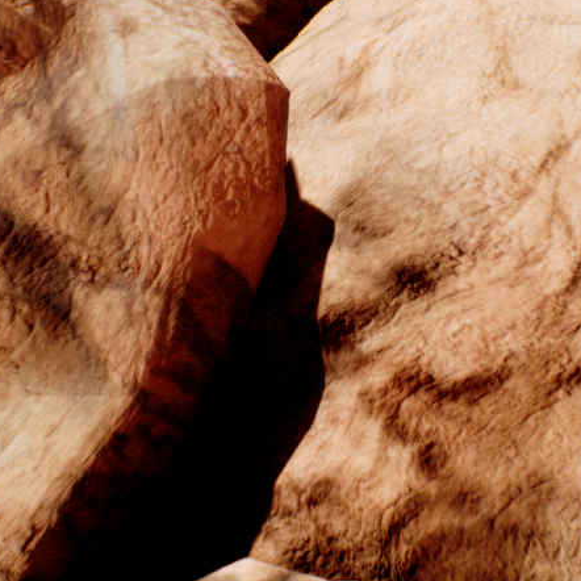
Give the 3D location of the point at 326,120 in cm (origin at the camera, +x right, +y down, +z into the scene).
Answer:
(44, -204, 485)

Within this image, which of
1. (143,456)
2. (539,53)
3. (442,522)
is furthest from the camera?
(539,53)

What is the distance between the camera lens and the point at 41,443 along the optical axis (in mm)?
3342

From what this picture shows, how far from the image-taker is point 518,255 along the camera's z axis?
3564 millimetres

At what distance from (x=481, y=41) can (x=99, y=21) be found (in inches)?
169

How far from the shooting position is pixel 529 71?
477cm

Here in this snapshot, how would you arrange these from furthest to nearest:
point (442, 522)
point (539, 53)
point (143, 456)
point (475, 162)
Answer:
point (539, 53) > point (475, 162) > point (143, 456) > point (442, 522)

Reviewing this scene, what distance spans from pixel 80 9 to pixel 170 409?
136 inches

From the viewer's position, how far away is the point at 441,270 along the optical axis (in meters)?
3.65

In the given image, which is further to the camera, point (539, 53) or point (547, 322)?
point (539, 53)

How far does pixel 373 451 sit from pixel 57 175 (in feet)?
11.3

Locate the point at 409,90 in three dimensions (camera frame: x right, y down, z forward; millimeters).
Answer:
(1383, -2335, 4575)

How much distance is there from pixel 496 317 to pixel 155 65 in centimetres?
348

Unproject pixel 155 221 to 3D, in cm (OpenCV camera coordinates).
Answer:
(-102, -55, 337)

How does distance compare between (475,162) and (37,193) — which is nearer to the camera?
(37,193)

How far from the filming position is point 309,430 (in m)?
3.97

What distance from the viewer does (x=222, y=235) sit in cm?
339

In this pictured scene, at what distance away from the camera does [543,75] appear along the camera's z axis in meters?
4.73

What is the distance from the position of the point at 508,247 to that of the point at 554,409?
4.63 ft

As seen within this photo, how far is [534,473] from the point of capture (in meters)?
3.34

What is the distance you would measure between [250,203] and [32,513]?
260 cm

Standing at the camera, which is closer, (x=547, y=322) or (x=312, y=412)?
(x=547, y=322)

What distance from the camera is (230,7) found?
6928 mm
